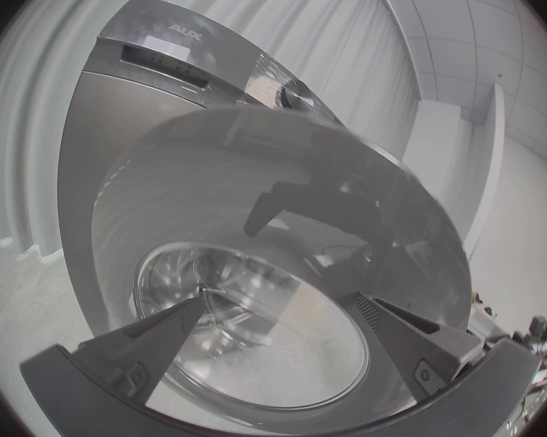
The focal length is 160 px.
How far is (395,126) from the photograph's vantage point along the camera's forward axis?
1.475 m

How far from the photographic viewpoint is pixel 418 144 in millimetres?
1782

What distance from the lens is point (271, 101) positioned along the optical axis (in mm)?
205

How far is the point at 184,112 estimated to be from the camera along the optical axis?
0.539 ft

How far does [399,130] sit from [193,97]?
244.3 cm

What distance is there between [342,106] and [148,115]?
1197 mm

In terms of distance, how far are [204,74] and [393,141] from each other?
2228 mm

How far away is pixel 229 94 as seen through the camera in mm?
176

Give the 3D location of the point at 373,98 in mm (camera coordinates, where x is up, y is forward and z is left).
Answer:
(1059, 1071, -872)

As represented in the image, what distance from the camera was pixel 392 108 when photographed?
4.284 ft

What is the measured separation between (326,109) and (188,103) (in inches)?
9.86

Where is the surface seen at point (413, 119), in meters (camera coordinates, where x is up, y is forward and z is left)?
(1.549, 1.756, -2.174)

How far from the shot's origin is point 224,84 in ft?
0.542

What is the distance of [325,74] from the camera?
0.752 m

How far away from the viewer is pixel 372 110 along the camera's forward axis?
1131 mm

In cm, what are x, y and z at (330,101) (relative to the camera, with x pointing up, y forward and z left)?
(74.6, 86.1, -35.8)

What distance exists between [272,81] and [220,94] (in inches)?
3.19
